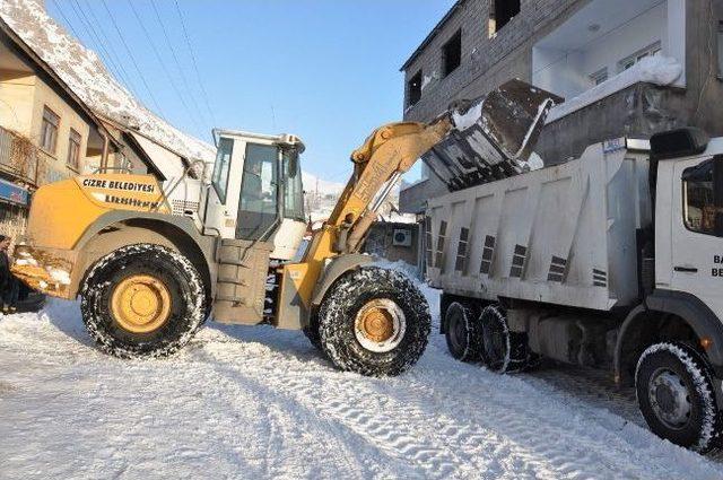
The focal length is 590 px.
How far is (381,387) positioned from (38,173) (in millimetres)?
16161

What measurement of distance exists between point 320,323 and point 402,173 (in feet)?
7.76

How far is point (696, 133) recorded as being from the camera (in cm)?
503

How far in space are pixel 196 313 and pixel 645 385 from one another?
4.88m

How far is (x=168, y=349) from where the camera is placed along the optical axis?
22.8 ft

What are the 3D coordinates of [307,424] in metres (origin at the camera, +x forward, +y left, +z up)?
(4.86, 0.44, -1.53)

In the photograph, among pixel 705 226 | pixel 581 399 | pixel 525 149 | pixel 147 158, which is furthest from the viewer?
pixel 147 158

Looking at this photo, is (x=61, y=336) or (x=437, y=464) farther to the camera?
(x=61, y=336)

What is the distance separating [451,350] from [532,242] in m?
2.68

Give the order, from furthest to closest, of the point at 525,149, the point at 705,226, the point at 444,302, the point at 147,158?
1. the point at 147,158
2. the point at 444,302
3. the point at 525,149
4. the point at 705,226

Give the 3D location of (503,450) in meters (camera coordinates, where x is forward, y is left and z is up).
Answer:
(4.55, -1.10, -1.63)

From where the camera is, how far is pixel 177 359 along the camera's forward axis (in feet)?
23.5

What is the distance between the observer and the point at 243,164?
7715 millimetres

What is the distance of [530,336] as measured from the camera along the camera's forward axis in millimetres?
7316

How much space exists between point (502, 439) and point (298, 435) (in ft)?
5.44

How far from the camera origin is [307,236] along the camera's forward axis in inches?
321

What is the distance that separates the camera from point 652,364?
5.14m

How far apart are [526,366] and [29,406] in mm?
5787

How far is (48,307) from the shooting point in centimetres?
1134

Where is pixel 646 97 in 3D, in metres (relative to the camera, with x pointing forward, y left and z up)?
(10.31, -5.02, 2.50)

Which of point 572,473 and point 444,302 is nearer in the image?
point 572,473

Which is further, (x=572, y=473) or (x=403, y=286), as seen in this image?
(x=403, y=286)

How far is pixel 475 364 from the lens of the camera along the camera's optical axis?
8.59 m
